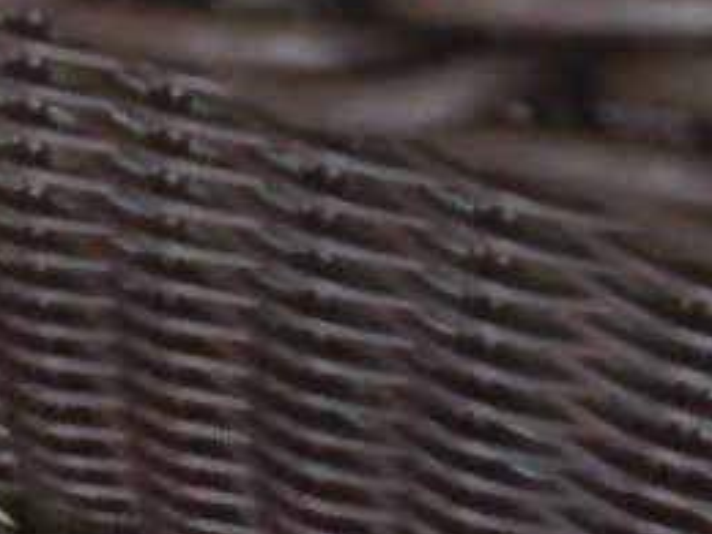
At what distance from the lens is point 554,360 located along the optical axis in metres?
0.20

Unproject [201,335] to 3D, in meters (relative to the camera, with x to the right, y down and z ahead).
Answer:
(-0.020, 0.009, 0.219)

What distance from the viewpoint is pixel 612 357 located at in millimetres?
196

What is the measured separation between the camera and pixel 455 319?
202 mm

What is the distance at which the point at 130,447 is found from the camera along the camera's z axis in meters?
0.23

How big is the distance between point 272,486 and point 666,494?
0.06 m

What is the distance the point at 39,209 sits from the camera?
218 millimetres

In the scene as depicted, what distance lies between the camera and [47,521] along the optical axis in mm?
249

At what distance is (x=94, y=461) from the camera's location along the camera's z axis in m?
0.24

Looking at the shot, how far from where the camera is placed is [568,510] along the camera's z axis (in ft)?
0.68

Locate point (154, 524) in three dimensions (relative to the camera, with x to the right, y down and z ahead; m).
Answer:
(-0.028, 0.036, 0.241)

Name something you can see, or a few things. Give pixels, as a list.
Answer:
- basket (442, 302)

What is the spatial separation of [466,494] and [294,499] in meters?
0.03

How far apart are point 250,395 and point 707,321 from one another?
6.4 centimetres
